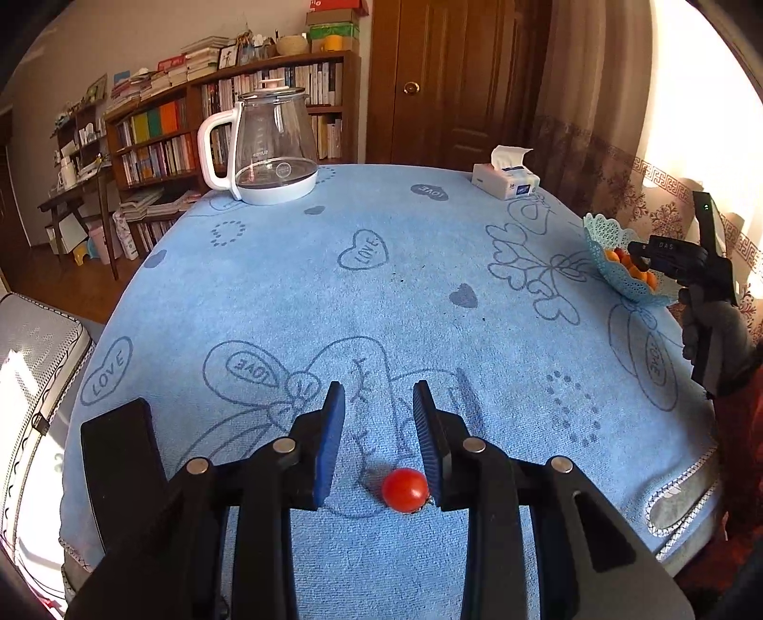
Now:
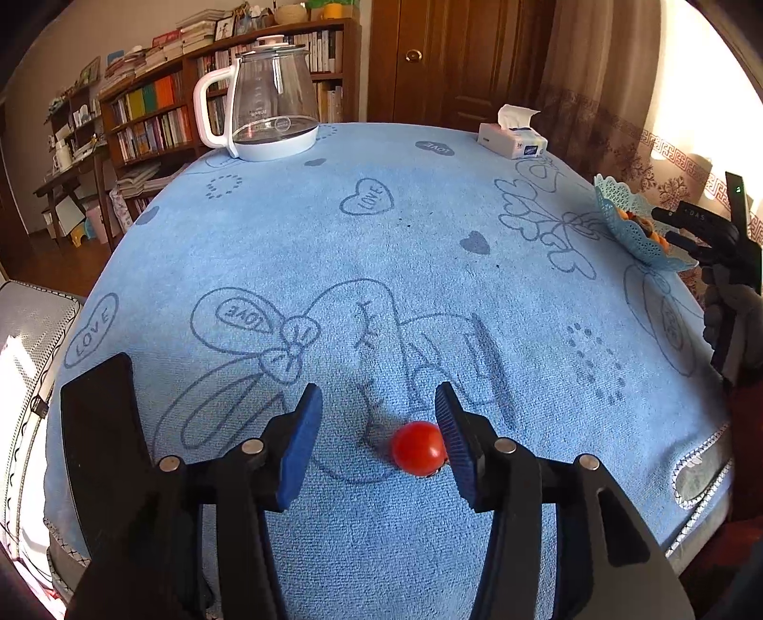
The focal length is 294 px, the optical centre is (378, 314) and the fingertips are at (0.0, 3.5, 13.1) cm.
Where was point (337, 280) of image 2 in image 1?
[335, 337]
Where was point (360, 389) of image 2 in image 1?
[356, 439]
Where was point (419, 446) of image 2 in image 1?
[405, 488]
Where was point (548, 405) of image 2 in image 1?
[523, 450]
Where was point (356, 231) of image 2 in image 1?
[353, 287]
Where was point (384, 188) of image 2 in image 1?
[379, 240]
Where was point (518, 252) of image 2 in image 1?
[504, 302]
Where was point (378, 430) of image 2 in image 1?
[371, 475]
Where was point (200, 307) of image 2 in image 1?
[211, 359]
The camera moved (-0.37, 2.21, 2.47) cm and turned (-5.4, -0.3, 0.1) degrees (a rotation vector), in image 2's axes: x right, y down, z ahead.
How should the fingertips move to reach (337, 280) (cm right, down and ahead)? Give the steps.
In image 1: (335, 337)
Lens distortion: small
Without the rotation = (335, 337) rotated by (5.4, 0.3, -0.1) degrees = (337, 309)
Shift in y = 309 − 280 = 29 px
Pixels from centre = 309 − 314 = -5 px
Depth = (focal length × move down − pixels from centre × move ahead) ÷ shift = (294 × 2.21 − (-5) × 2.47) ÷ 29 = (649.74 − (-12.35)) ÷ 29 = 662.09 ÷ 29 = 22.8 cm
Right of the camera = (x − centre x) × depth ÷ focal length = (337 − 378) × 22.8 ÷ 294 = -3.2 cm
Down from the camera = (y − centre y) × depth ÷ focal length = (280 − 314) × 22.8 ÷ 294 = -2.6 cm
From the fingertips = (right, down, depth) − fingertips = (-3.2, -2.6, 22.8) − (0.0, 3.5, 13.1) = (-3.2, -6.1, 9.7) cm
Between the fingers? no
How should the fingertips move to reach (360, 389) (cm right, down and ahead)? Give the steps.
In image 1: (356, 439)
Lens distortion: too large to triangulate
Estimated depth ≈ 16.0 cm
Right of the camera = (x − centre x) × depth ÷ focal length = (360 − 378) × 16.0 ÷ 294 = -1.0 cm
Down from the camera = (y − centre y) × depth ÷ focal length = (389 − 314) × 16.0 ÷ 294 = 4.1 cm
From the fingertips = (right, down, depth) − fingertips = (-1.0, 4.1, 16.0) − (0.0, 3.5, 13.1) = (-1.0, 0.6, 2.9) cm
Between the fingers? no
